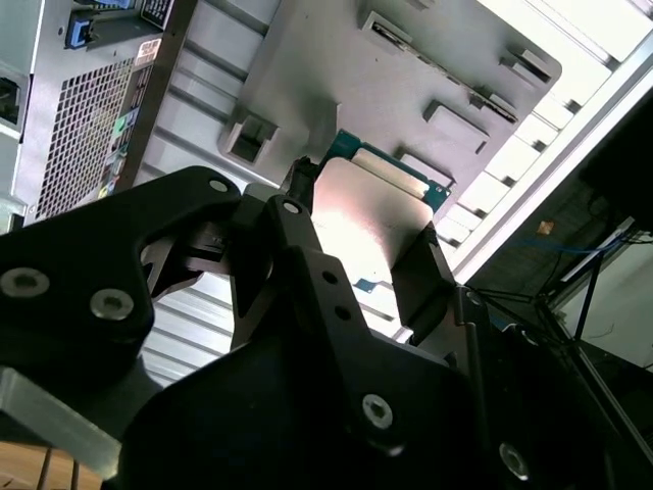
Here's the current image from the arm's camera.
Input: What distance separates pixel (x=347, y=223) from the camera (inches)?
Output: Around 6.1 inches.
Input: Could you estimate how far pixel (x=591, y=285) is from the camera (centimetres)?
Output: Around 116.7 centimetres.
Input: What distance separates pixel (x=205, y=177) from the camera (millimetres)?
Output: Around 111 millimetres.
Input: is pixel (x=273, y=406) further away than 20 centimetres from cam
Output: No.
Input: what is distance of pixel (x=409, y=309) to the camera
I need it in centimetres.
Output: Around 13.7 centimetres.
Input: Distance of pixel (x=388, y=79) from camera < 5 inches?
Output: No.
